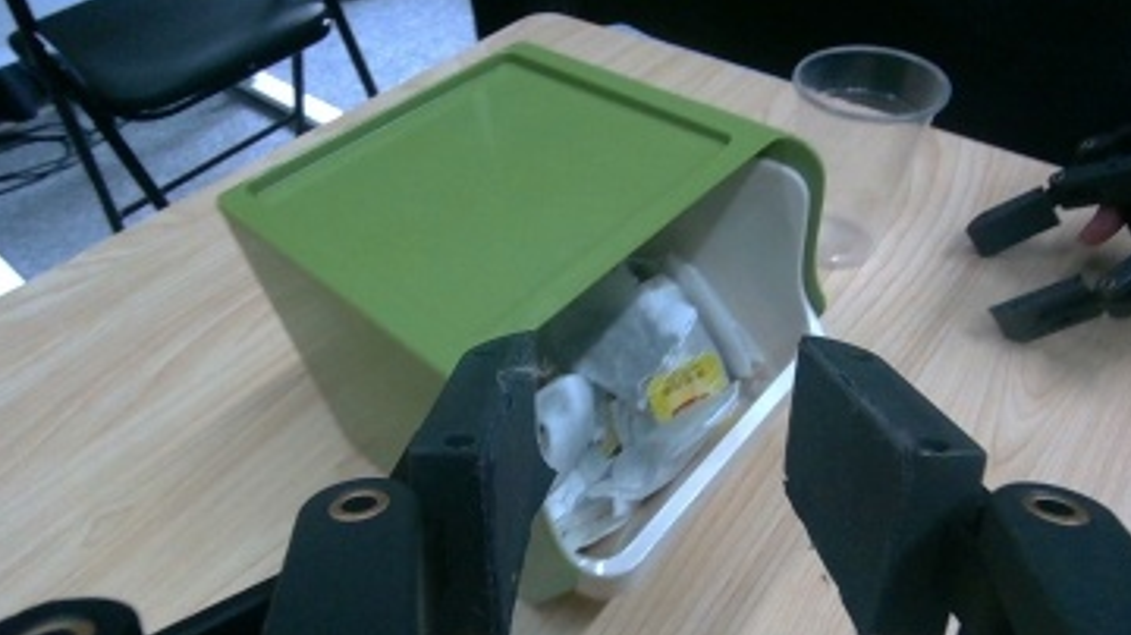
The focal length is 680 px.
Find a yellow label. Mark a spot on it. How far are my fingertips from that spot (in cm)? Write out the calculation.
Where the fingertips would meet: at (661, 413), depth: about 11.4 cm
Yellow label: at (680, 388), depth: about 23.8 cm
Ahead = object depth - fingertip depth = 23.8 - 11.4 = 12.4 cm
Right of the fingertips: about 1.7 cm
Down from the fingertips: about -0.1 cm
Straight-line distance = sqrt(ahead^2 + right^2 + down^2) = sqrt(12.4^2 + 1.7^2 + (-0.1)^2) = 12.5 cm
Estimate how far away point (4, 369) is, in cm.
34.6
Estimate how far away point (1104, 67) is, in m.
1.01
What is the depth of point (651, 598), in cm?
25.5
